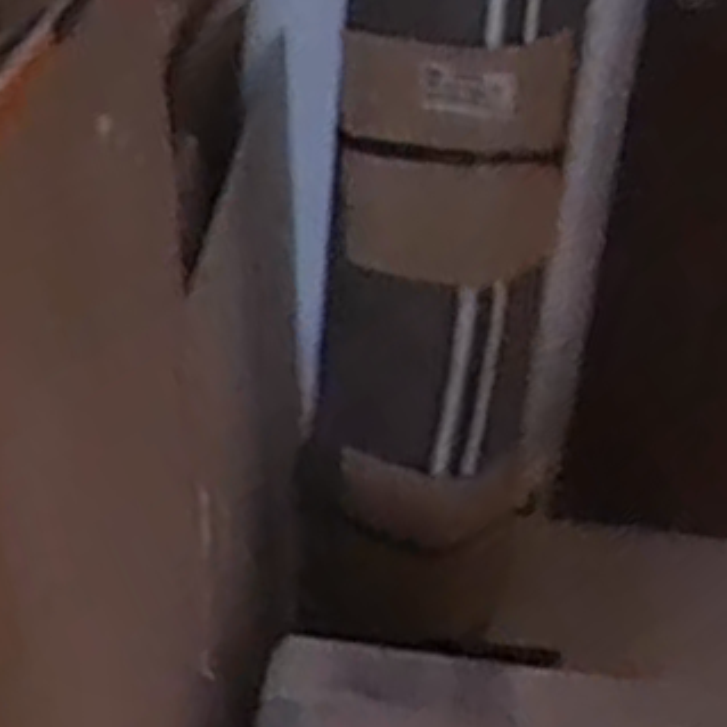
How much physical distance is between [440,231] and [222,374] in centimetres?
82.7

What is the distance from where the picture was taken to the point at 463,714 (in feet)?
4.565

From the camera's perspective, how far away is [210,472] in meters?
1.415

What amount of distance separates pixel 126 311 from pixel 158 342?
4.6 cm

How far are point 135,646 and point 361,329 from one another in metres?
0.522

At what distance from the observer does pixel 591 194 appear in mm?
2378

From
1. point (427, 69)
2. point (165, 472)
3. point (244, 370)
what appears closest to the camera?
point (165, 472)

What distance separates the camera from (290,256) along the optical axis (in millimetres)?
2377

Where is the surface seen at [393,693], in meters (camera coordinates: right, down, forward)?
(0.028, 0.318, 1.424)

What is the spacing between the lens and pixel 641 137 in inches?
109.29

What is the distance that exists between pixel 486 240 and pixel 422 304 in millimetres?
114

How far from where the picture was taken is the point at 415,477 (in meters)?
1.829

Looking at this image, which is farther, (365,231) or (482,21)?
(365,231)

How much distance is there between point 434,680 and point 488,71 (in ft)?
2.055

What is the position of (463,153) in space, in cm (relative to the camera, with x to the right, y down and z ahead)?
(10.9, -22.8, 159.6)

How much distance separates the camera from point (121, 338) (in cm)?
134.4

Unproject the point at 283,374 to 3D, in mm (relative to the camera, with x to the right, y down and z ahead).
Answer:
(-134, 19, 2463)

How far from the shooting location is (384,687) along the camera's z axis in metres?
1.432

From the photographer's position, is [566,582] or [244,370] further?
[244,370]

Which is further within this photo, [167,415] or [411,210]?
[411,210]

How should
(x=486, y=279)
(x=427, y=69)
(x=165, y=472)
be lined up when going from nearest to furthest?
(x=165, y=472), (x=427, y=69), (x=486, y=279)

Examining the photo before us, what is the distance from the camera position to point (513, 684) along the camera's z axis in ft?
4.652

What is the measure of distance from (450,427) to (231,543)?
41.7cm
